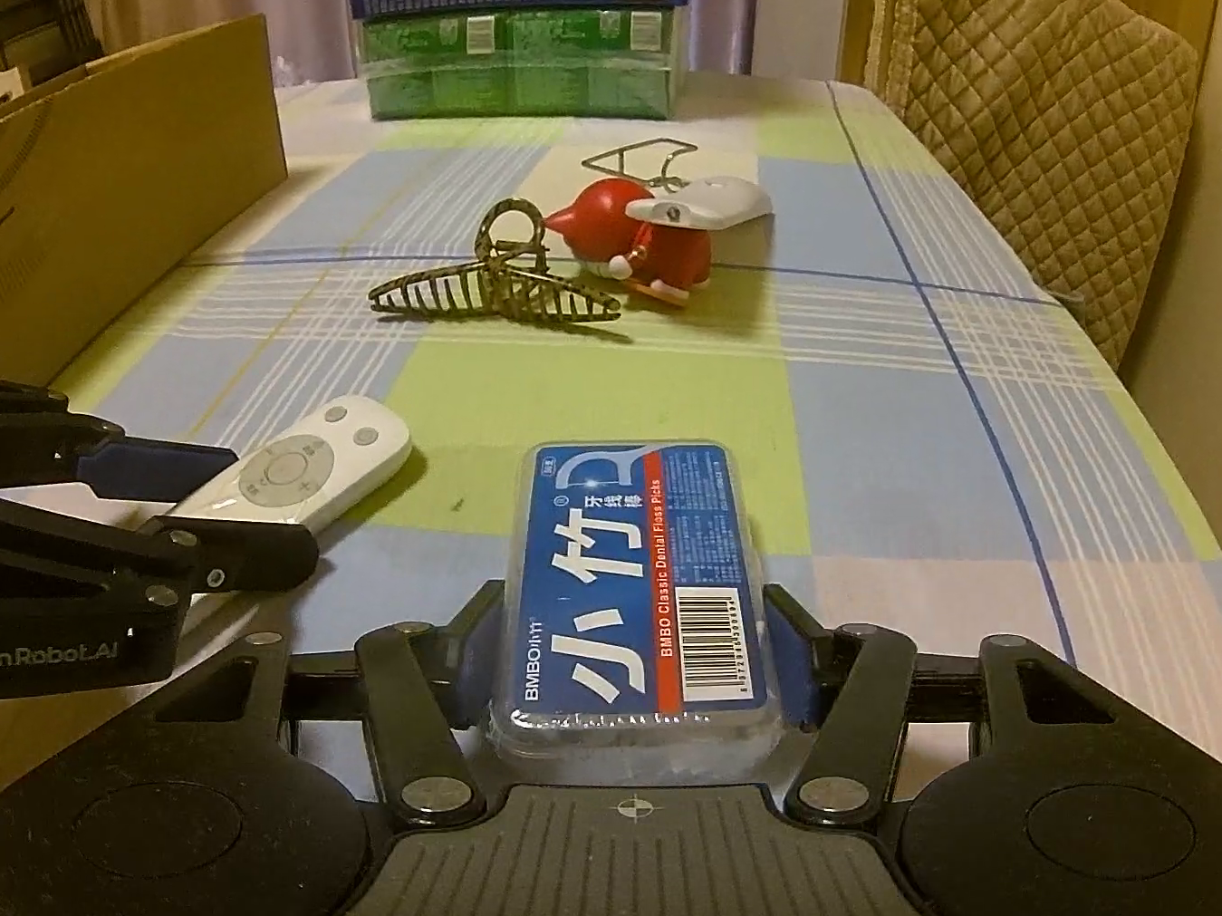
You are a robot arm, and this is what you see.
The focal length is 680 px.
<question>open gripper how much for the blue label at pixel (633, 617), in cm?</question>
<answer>4 centimeters</answer>
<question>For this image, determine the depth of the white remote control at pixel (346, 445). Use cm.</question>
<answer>20 centimeters</answer>
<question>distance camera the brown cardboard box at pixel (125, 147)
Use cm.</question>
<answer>26 centimeters</answer>
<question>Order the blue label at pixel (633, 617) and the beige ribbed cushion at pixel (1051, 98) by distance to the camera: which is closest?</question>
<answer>the blue label</answer>
